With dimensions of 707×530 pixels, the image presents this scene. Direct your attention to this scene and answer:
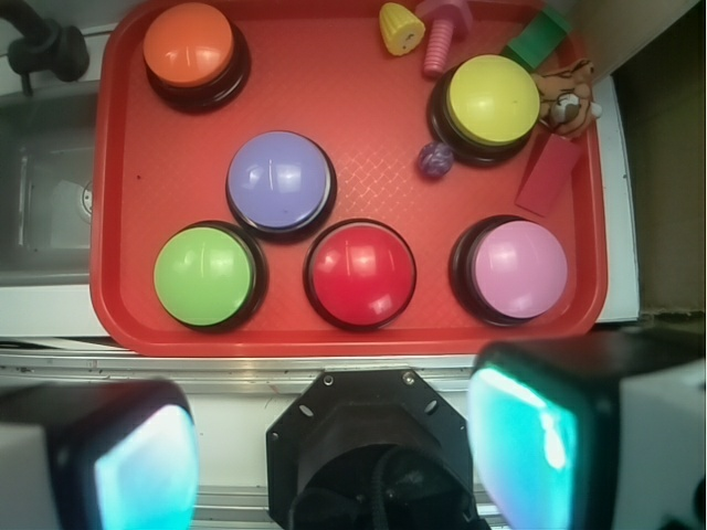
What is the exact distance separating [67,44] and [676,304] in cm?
54.3

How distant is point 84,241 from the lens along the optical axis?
0.293 metres

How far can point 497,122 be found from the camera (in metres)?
0.261

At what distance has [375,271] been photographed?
0.256 m

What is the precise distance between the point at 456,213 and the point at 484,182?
35 mm

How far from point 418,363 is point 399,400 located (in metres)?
0.032

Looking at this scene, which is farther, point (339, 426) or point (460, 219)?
point (460, 219)

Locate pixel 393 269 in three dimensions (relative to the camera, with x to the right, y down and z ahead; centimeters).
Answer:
(4.1, 0.0, 25.8)

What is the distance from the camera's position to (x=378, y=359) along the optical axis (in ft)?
0.918

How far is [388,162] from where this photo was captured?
29.5 centimetres

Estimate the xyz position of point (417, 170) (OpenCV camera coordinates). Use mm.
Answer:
(66, -81, 295)

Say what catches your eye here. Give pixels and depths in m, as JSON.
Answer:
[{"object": "small shiny purple ball", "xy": [434, 160], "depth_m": 0.270}, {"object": "red tray", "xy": [122, 145], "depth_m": 0.293}, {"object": "purple button", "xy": [282, 181], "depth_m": 0.260}, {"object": "yellow button", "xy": [493, 101], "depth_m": 0.260}]

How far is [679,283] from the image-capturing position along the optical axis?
0.269m

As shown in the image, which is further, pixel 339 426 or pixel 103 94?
pixel 103 94

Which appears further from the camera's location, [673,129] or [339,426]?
[673,129]

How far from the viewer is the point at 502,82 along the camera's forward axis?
0.260 metres

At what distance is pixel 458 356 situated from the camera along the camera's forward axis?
28.1 centimetres

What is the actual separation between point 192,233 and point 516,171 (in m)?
0.262
